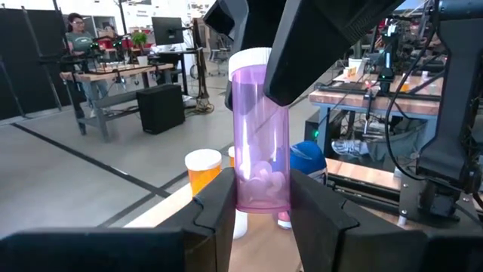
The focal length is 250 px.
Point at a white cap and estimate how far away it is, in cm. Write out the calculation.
Pixel: (204, 159)
Edges: (185, 159), (221, 159)
Apparent size = 221 - 185 = 36 px
True size ≈ 4.6 cm
Distance from the camera = focal length * true size / apparent size = 250 * 4.6 / 36 = 31.9 cm
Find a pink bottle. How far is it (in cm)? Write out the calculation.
Pixel: (260, 117)
Edges: (255, 48), (266, 212)
Apparent size = sqrt((266 - 255)^2 + (212 - 48)^2) = 164 px
True size ≈ 6.6 cm
Distance from the camera = focal length * true size / apparent size = 250 * 6.6 / 164 = 10.1 cm
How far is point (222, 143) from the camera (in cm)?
279.5
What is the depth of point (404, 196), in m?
0.517
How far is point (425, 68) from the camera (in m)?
1.961
